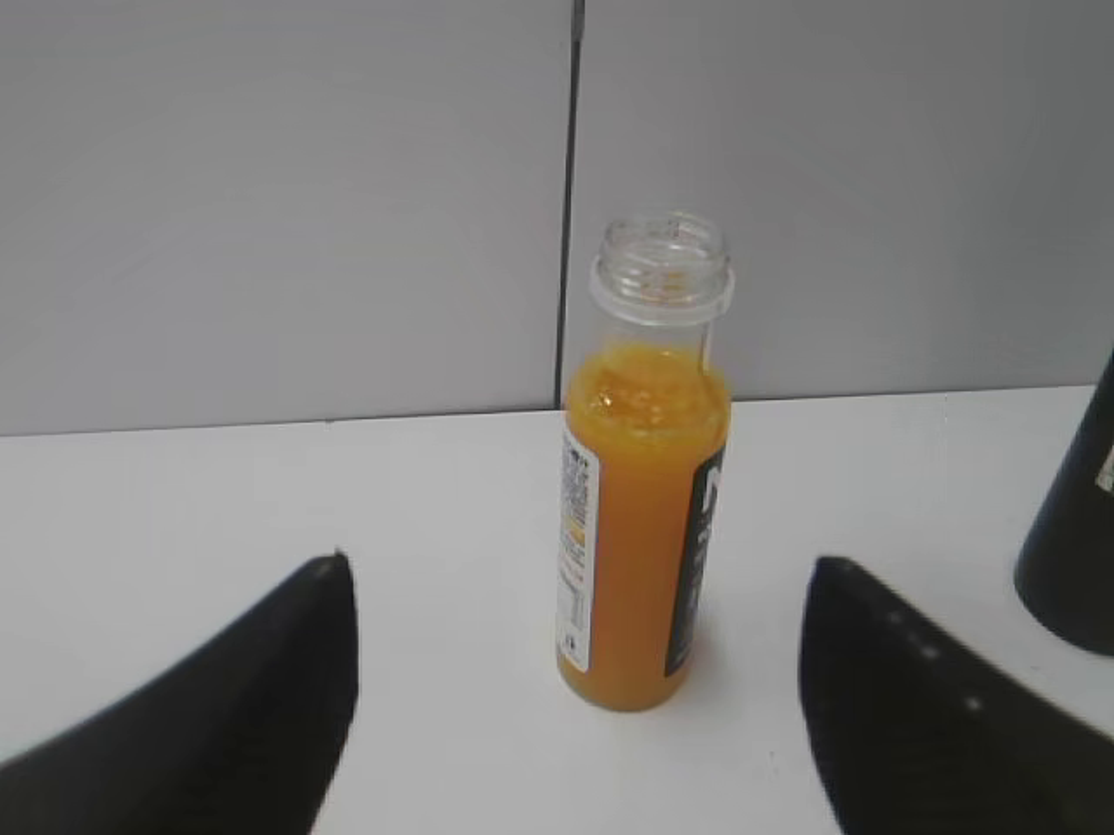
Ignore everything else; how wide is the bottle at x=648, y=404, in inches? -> Approximately 1.9 in.
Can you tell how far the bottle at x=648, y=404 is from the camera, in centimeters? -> Approximately 24.6 cm.
